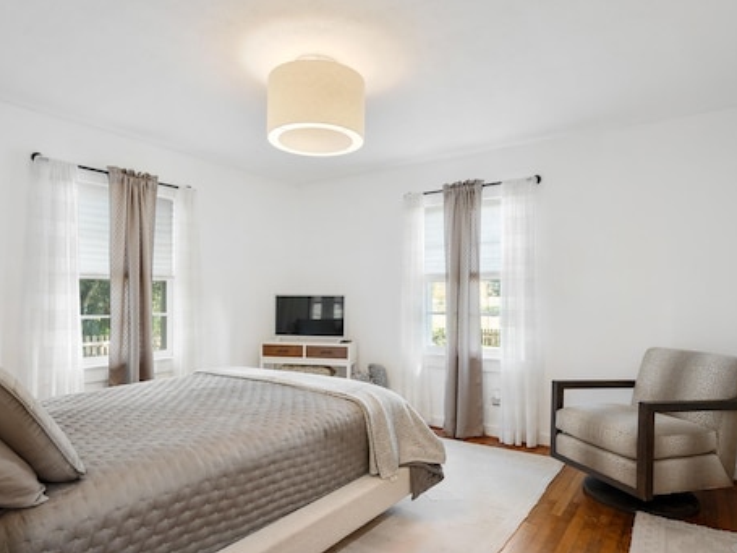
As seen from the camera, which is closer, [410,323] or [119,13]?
[119,13]

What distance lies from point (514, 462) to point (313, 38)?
10.2 ft

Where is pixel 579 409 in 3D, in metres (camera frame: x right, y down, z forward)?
(1.35, 0.86, 3.03)

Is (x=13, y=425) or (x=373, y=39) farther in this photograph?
(x=373, y=39)

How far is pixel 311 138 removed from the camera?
9.48ft

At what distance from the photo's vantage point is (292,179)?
5.34 m

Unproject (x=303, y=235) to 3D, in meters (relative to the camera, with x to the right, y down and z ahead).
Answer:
(-0.75, -0.46, 5.50)

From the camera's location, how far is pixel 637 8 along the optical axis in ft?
7.41

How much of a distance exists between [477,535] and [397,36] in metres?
2.57

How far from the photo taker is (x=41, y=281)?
333cm

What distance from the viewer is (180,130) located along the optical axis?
380 cm

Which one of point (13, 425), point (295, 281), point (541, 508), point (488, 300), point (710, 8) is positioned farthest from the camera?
point (295, 281)

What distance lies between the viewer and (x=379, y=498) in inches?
91.3

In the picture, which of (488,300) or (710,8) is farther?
(488,300)

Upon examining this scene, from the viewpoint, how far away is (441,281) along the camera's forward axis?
4.61 m

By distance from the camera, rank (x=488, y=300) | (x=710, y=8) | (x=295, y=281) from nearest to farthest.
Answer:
(x=710, y=8) → (x=488, y=300) → (x=295, y=281)

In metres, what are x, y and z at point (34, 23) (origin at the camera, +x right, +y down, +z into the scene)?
(-1.63, -1.22, 2.35)

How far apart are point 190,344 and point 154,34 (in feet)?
8.66

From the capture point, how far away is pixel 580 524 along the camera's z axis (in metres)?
2.52

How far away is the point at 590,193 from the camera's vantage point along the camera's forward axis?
12.7ft

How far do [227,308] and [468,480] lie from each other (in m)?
2.85

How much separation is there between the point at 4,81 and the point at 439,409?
416 centimetres

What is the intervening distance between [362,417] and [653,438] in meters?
1.58
